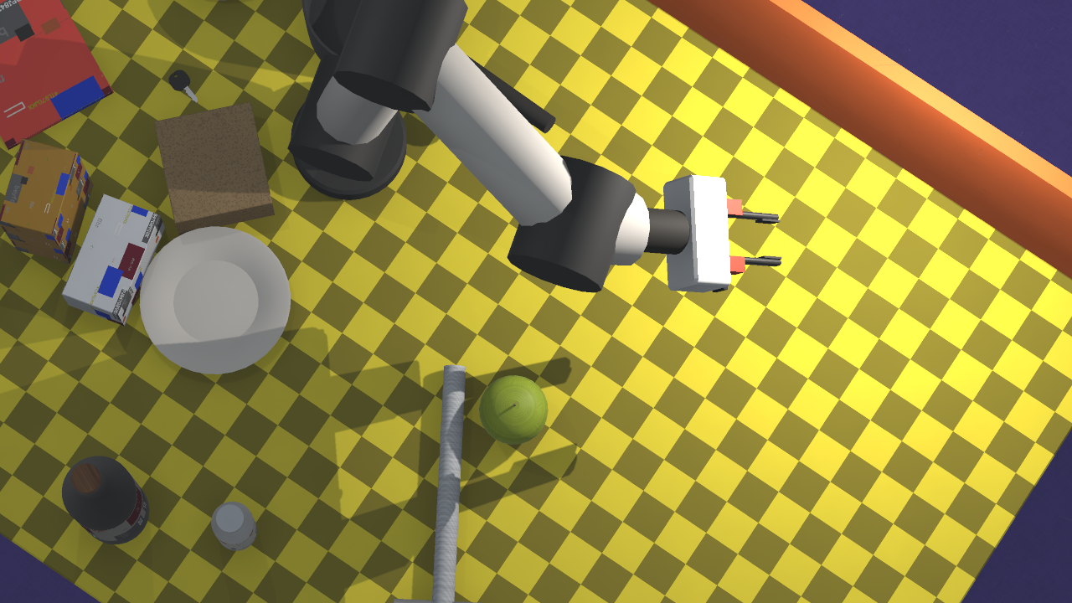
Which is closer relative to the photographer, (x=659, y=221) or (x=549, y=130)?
(x=659, y=221)

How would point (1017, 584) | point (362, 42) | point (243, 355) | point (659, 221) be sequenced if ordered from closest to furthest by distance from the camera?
point (362, 42) → point (659, 221) → point (243, 355) → point (1017, 584)

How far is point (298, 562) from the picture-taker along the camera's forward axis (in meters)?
3.147

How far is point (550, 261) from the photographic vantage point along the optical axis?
9.136 ft

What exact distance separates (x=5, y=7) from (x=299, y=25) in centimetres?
34.1

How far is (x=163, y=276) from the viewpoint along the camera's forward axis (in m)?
3.190

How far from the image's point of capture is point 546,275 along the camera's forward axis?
2.856m

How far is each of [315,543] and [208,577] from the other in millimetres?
125

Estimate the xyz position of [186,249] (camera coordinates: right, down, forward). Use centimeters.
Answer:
(-40.0, -5.9, 319.6)

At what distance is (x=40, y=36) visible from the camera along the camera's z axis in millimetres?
3237

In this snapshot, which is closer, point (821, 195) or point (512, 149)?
point (512, 149)

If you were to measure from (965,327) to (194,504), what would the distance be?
2.979ft

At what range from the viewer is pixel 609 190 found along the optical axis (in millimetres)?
2808

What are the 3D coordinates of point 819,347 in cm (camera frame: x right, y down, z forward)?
(32.7, 5.4, 322.1)

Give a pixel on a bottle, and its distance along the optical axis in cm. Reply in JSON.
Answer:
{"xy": [105, 500], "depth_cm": 292.3}

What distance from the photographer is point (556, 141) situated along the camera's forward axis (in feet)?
10.669

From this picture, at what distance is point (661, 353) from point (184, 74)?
640 mm

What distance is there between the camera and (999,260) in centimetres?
325.0
